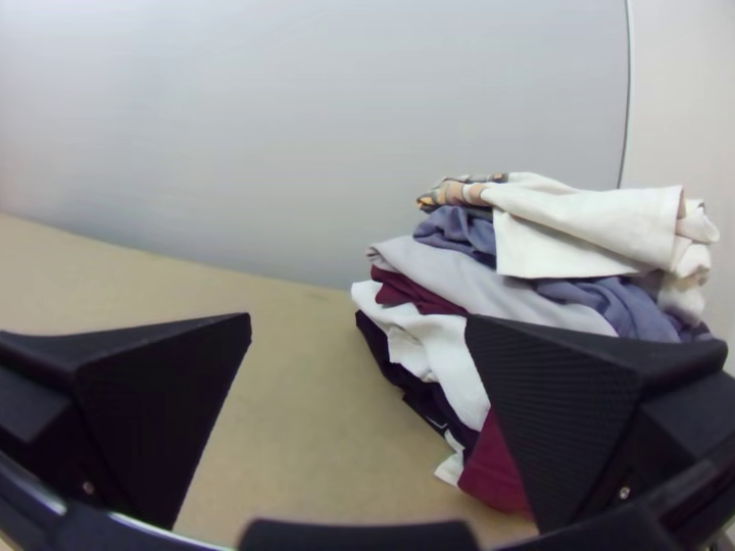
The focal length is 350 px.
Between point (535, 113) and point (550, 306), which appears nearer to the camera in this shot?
point (550, 306)

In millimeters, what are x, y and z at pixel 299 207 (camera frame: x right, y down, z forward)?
(-117, -116, 589)

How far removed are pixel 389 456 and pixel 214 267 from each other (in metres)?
0.436

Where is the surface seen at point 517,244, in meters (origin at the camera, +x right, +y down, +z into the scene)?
(0.106, -0.020, 0.233)

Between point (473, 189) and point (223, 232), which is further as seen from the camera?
point (223, 232)

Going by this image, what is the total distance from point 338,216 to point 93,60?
2.106 ft

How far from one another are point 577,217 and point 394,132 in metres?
0.430

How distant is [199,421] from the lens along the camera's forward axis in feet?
0.245

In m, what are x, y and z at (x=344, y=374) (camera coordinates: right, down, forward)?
(-0.023, 0.102, 0.349)

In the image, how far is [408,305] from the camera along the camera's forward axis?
29.6 centimetres

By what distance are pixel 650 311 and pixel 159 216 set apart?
2.333 ft

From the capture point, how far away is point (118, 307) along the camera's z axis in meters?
0.358

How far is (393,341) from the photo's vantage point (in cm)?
31.0

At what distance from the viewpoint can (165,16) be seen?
0.453 m

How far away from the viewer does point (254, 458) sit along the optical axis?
22.1cm

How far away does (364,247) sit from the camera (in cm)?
61.7

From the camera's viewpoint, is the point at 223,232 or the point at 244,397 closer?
the point at 244,397

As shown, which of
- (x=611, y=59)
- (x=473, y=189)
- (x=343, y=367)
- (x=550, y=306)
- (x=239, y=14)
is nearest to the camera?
(x=550, y=306)

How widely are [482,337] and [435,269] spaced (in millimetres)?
180

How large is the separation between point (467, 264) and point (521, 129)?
0.444m

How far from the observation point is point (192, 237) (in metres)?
0.592

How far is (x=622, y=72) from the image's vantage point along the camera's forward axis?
1.738 feet

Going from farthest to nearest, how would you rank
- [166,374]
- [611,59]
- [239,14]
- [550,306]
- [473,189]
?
[611,59]
[239,14]
[473,189]
[550,306]
[166,374]
